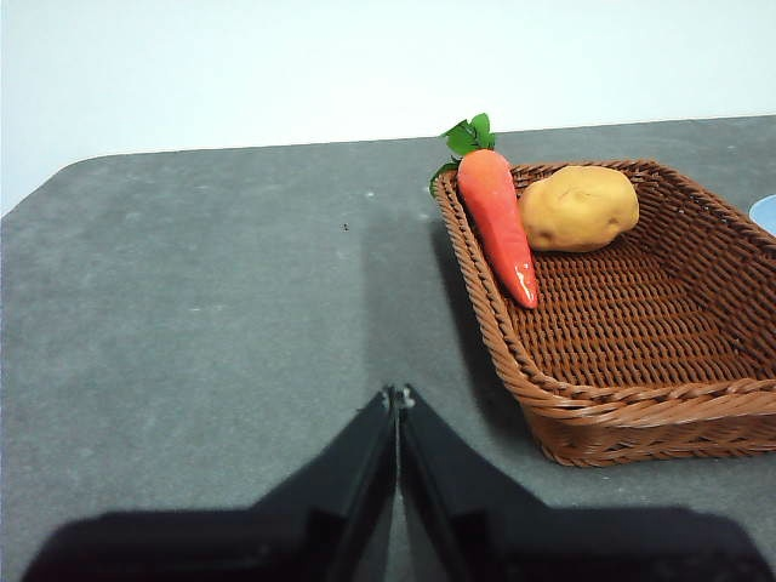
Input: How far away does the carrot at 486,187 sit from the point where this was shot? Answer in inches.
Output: 15.9
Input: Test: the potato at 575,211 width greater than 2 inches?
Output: Yes.
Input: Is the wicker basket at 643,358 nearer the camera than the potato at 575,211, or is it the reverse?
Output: wicker basket
